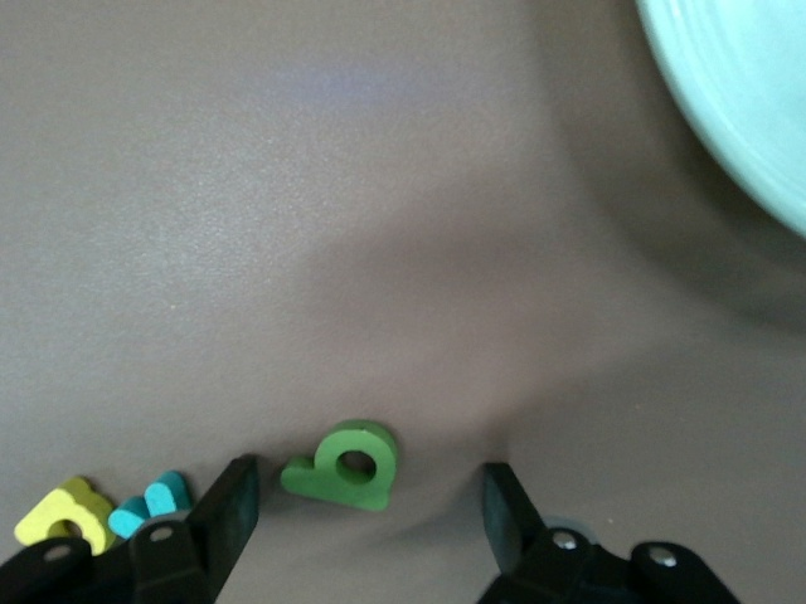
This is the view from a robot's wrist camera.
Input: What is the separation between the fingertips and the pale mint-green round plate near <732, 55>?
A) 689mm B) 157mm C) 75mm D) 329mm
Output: B)
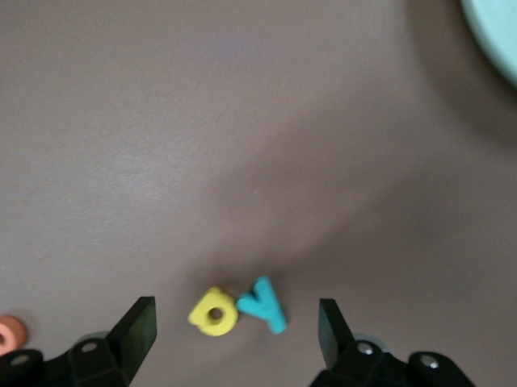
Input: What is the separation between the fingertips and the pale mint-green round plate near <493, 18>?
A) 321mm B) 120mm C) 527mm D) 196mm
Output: D)
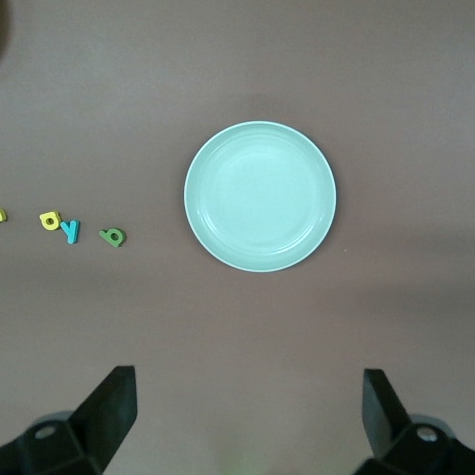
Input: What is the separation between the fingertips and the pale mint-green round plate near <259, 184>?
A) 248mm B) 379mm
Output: B)
